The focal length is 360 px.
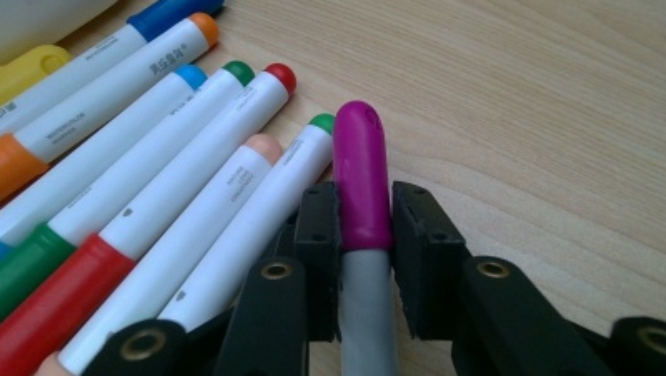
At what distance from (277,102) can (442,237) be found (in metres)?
0.091

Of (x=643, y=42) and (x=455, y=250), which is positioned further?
(x=643, y=42)

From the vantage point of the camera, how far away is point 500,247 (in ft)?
0.401

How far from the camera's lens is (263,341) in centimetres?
5.1

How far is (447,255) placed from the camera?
0.070 metres

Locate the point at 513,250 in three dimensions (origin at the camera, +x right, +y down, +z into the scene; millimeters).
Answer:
(61, 21, 122)

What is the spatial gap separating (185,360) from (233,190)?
0.218 feet

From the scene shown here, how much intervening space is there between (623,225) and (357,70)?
115 mm

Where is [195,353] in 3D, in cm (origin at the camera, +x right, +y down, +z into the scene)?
(-2.3, 2.8, 6.1)

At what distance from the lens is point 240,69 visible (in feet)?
0.464

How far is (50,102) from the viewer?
13.9cm

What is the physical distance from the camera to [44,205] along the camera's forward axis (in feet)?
0.386

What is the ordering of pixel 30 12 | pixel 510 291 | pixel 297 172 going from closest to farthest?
pixel 510 291 → pixel 297 172 → pixel 30 12

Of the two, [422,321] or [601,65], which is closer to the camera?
[422,321]

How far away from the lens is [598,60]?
15.5 centimetres

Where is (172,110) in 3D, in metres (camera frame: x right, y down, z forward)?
(-0.060, -0.029, 0.134)

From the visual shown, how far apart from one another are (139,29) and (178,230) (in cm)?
9.5

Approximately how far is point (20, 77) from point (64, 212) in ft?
0.226

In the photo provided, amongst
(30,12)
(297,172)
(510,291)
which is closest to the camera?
(510,291)

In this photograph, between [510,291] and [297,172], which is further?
[297,172]

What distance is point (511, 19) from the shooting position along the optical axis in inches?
6.60

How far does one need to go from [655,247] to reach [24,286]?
0.200m

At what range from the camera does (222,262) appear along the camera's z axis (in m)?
0.106
